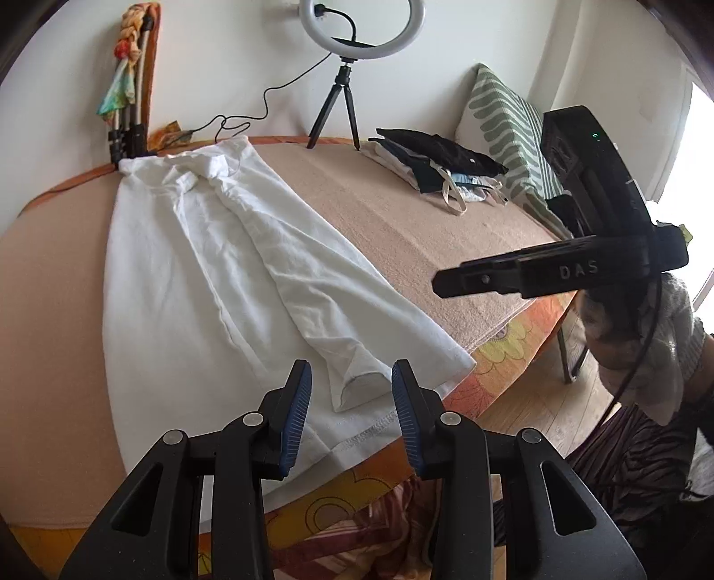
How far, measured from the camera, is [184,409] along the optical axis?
12.7 centimetres

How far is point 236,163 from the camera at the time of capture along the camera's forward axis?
0.36m

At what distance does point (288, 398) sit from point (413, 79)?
878 millimetres

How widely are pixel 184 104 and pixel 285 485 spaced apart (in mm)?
631

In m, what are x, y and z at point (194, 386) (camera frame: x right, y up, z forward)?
(-0.094, -0.055, 0.139)

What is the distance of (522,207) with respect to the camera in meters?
0.73

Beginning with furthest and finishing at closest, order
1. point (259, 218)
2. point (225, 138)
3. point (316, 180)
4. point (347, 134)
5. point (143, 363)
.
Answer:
1. point (347, 134)
2. point (225, 138)
3. point (316, 180)
4. point (259, 218)
5. point (143, 363)

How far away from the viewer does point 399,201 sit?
0.41m

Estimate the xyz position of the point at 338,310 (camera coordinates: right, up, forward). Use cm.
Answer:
(-0.9, -1.1, 20.6)

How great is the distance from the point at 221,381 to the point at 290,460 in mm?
95

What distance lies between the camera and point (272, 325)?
186 mm

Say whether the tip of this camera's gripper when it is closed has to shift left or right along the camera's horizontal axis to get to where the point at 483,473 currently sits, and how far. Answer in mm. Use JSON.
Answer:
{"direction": "right", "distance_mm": 33}

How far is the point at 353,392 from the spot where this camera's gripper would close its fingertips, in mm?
33

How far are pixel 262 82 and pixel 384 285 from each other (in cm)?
54.3

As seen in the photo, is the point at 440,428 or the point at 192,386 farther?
the point at 192,386

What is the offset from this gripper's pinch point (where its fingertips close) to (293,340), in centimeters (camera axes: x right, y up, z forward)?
(-3.9, 0.4, 5.1)

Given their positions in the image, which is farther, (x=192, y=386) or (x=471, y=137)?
(x=471, y=137)

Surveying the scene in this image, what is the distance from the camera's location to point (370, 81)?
56.7 centimetres

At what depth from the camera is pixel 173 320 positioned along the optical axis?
16.8 cm

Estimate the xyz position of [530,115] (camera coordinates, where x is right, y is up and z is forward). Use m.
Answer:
(0.799, 0.805, 0.828)

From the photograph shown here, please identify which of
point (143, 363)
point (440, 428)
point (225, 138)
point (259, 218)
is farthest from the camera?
point (225, 138)

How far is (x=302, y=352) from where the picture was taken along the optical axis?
0.18 meters

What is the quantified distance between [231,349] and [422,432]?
13.3 centimetres

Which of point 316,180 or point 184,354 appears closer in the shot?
point 184,354

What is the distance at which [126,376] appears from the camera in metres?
0.13

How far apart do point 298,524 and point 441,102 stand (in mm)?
1039

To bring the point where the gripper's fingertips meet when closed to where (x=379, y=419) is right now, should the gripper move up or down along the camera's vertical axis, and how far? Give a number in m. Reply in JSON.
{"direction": "down", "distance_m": 0.039}
